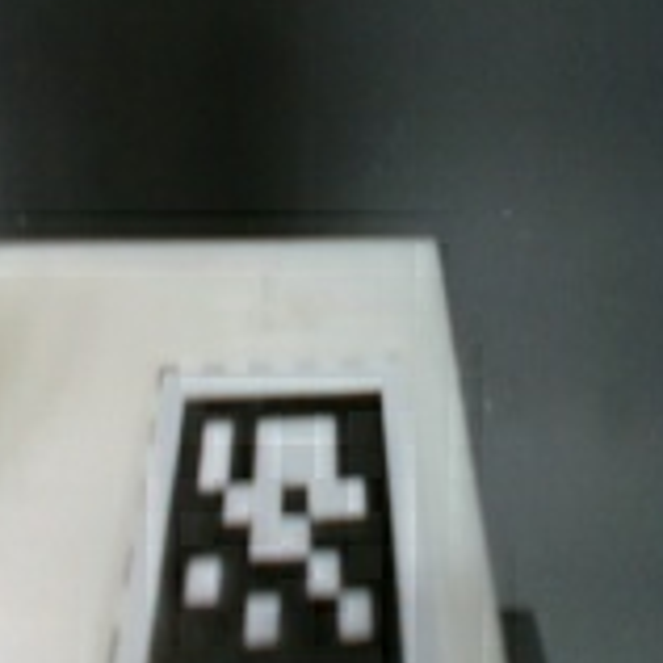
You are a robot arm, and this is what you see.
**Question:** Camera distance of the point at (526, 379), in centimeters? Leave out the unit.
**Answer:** 15.4

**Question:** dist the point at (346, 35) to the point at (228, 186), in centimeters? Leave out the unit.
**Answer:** 3.0

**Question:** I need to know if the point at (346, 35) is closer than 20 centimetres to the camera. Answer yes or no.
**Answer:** yes

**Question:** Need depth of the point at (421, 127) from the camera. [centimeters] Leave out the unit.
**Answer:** 13.7

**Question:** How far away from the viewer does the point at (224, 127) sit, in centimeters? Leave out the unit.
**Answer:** 13.5

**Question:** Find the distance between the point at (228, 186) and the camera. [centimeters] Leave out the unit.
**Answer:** 13.9

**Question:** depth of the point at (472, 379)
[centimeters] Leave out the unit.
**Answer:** 15.4

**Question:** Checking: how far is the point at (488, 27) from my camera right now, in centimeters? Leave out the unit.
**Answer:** 13.1

